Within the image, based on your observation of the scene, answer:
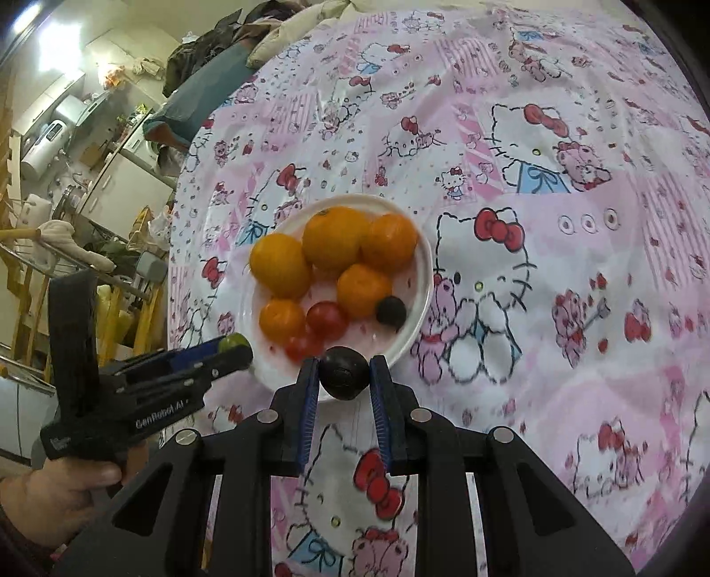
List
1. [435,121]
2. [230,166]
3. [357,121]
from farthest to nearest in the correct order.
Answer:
1. [230,166]
2. [357,121]
3. [435,121]

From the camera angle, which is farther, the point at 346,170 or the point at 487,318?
the point at 346,170

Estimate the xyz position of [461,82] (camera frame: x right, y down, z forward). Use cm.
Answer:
(15.0, -27.4, 24.9)

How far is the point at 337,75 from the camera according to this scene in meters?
0.35

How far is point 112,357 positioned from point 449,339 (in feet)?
5.56

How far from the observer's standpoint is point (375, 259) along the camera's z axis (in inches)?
8.09

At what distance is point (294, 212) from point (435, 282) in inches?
7.27

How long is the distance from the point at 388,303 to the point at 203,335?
0.762 ft

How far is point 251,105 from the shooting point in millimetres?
413

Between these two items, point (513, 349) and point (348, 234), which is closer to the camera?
point (513, 349)

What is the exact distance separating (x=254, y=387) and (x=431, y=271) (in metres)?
0.20

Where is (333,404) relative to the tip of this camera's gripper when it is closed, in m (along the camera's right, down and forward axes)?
(-0.010, 0.052, 0.083)

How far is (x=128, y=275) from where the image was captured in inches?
67.91

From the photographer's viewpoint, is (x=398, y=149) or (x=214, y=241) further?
(x=214, y=241)

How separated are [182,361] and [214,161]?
1.282 ft

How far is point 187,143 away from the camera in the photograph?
1.353 feet

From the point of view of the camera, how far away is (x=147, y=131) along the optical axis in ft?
1.14

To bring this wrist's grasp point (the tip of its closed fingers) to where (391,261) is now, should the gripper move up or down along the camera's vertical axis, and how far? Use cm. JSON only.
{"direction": "up", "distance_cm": 6.2}

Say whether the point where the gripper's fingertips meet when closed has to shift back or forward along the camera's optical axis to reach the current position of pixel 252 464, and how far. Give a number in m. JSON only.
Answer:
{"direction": "back", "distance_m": 0.074}

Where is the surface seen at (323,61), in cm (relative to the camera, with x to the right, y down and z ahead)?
(-4.3, -47.3, 40.3)

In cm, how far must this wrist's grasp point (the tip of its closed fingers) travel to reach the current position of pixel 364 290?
8.9

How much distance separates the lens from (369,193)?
10.41 inches

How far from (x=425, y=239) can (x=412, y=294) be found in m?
0.04

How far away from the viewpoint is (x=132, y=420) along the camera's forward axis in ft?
0.33

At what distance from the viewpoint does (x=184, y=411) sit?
0.13m

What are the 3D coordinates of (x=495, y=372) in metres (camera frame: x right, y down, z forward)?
(0.098, 0.050, 0.155)

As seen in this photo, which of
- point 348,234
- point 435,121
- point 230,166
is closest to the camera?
point 348,234
